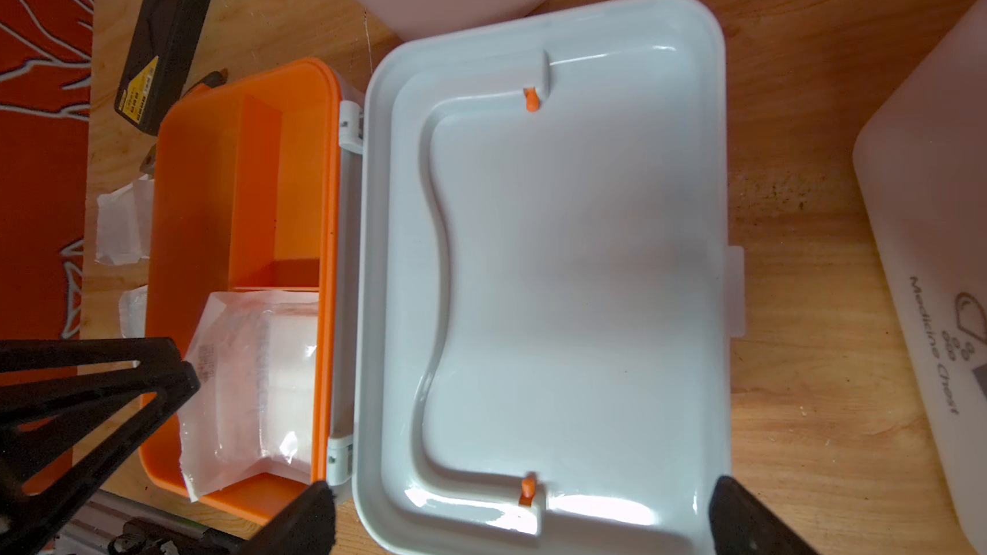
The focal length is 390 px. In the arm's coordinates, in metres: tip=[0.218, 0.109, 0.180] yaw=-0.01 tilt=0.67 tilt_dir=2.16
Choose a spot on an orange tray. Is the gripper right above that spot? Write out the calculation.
Orange tray: at (246, 198)
Going straight down, the gripper lands at: (602, 419)
Gap right in the picture ~ -0.209 m
Gap up in the picture ~ 0.106 m
Picture right, in the arm's axes = (cos(yaw), sin(yaw)) = (cos(-0.01), sin(-0.01)) = (1.000, -0.010)
Picture up, in the arm's axes = (-sin(yaw), cos(yaw)) = (0.010, 1.000)
Move = gap right * picture right + gap up * picture up = -0.209 * (1.000, -0.010) + 0.106 * (0.010, 1.000) = (-0.208, 0.108) m
Target = tip + move = (0.218, 0.109) + (-0.208, 0.108) = (0.010, 0.217) m
Distance to move = sqrt((-0.208)**2 + 0.108**2) = 0.234 m
Lined up (within 0.02 m)? 0.234 >= 0.02, so no
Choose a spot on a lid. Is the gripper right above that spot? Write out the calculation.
Lid: at (553, 270)
Going straight down, the gripper lands at: (602, 419)
Gap right in the picture ~ -0.023 m
Gap up in the picture ~ 0.062 m
Picture right, in the arm's axes = (cos(yaw), sin(yaw)) = (cos(-0.01), sin(-0.01)) = (1.000, -0.010)
Picture up, in the arm's axes = (-sin(yaw), cos(yaw)) = (0.010, 1.000)
Move = gap right * picture right + gap up * picture up = -0.023 * (1.000, -0.010) + 0.062 * (0.010, 1.000) = (-0.022, 0.062) m
Target = tip + move = (0.218, 0.109) + (-0.022, 0.062) = (0.196, 0.171) m
Distance to move = sqrt((-0.022)**2 + 0.062**2) = 0.066 m
Lined up (within 0.02 m)? 0.066 >= 0.02, so no
